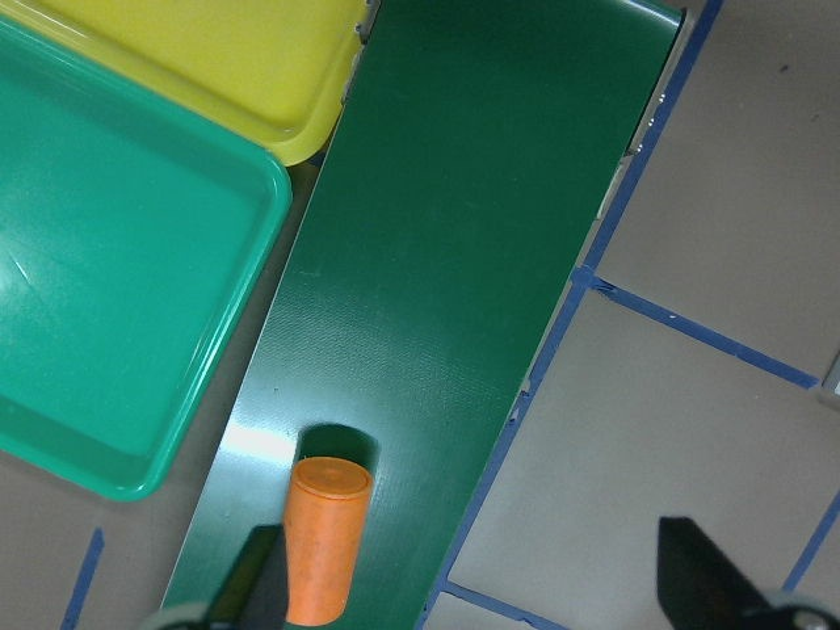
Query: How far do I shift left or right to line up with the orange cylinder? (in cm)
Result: left by 6.2cm
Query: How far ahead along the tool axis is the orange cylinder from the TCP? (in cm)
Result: 16.7cm
